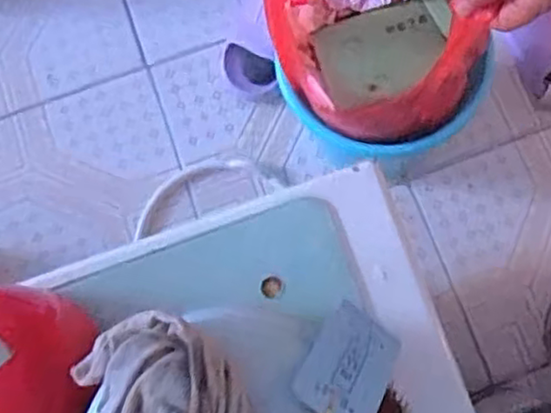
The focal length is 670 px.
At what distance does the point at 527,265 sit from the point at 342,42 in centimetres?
46.3

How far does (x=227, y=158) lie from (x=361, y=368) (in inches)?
23.13

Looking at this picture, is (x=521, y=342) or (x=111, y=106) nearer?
(x=521, y=342)

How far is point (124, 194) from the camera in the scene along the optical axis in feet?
3.18

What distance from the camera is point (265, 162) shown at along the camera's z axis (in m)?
0.96

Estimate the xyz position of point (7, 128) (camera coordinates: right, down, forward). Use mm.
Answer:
(-383, -115, 1005)

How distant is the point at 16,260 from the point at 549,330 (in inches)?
28.44

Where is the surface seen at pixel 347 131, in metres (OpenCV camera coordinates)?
(0.076, -0.078, 0.696)

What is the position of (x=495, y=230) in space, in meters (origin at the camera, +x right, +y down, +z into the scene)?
(0.306, 0.034, 0.916)

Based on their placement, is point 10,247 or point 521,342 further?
point 10,247

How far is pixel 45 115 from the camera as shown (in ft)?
3.28

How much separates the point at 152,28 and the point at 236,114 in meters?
0.19

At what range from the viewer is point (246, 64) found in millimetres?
945

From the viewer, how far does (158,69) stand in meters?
1.00

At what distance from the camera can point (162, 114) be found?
990 mm

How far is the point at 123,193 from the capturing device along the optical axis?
969 mm

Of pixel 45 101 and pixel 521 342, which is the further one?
pixel 45 101

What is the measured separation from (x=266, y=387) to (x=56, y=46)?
784mm

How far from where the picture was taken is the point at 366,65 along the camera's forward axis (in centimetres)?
61.2

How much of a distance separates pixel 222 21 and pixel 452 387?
688 millimetres

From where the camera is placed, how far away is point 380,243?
511mm
